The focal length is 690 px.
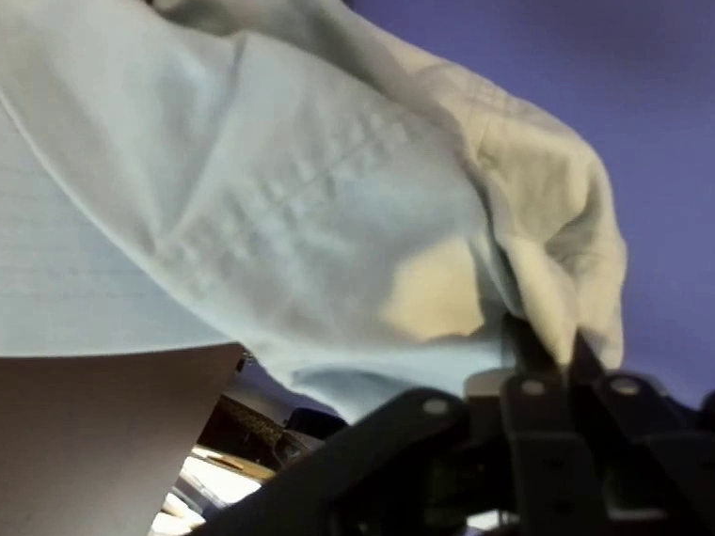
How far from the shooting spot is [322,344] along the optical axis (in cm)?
19.1

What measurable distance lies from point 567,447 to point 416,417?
0.03m

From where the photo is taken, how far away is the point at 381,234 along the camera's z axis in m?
0.19

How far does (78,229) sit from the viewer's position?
0.22 meters

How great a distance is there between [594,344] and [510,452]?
7.5 centimetres

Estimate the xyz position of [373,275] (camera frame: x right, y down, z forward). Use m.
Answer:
(0.004, 0.002, 0.188)

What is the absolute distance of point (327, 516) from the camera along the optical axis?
3.69 inches

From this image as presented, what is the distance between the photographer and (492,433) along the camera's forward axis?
0.12m

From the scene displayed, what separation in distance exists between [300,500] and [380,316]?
0.307 ft

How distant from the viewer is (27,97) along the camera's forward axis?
0.21 meters

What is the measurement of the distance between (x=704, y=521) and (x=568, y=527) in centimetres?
1.8

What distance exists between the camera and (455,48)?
18.66 inches

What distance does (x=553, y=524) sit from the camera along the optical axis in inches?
3.25

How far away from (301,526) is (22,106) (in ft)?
0.56

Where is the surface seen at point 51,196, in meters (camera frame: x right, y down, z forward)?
(-0.094, -0.022, 0.222)

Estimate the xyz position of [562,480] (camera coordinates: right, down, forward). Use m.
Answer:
(0.028, 0.029, 0.091)

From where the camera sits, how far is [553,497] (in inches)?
3.48
